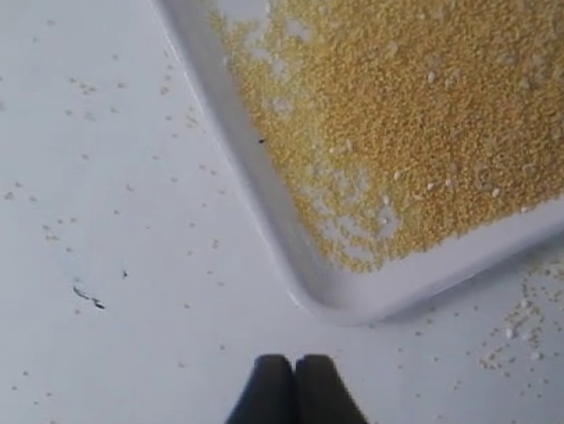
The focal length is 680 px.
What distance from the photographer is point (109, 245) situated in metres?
0.268

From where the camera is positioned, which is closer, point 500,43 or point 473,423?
point 500,43

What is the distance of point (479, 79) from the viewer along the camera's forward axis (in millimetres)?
274

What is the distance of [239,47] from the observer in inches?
10.25

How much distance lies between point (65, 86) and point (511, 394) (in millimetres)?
229

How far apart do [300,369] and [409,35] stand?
18.9cm

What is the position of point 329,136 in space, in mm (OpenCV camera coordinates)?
(19, -30, 271)

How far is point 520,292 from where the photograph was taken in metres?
0.299

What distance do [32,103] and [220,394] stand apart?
0.450 feet

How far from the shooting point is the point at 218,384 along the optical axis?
28.5 centimetres

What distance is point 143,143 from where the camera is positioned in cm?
26.4

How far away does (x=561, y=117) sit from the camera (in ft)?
0.921

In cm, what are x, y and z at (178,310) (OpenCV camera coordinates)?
(-4.2, 4.0, 27.7)

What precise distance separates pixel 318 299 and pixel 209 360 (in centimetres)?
5.2

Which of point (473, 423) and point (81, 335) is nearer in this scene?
point (81, 335)

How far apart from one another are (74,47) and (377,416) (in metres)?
0.196

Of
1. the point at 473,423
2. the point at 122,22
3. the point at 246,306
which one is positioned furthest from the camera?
the point at 473,423

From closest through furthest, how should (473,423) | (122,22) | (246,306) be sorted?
(122,22)
(246,306)
(473,423)

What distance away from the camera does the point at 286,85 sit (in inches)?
10.43

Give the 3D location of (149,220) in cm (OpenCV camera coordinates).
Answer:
(-5.2, 0.3, 26.9)

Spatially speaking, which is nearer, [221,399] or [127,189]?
[127,189]

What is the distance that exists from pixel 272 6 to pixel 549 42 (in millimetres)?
111

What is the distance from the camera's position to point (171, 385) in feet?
0.923
